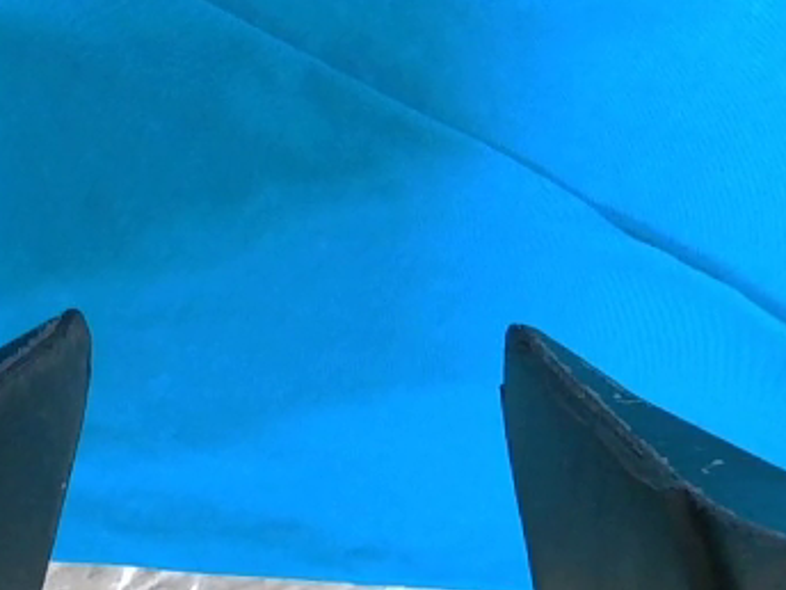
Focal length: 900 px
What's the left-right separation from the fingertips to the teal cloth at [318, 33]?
right: 0.003 meters
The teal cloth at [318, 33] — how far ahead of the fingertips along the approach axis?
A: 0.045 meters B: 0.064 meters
B: 0.064 meters
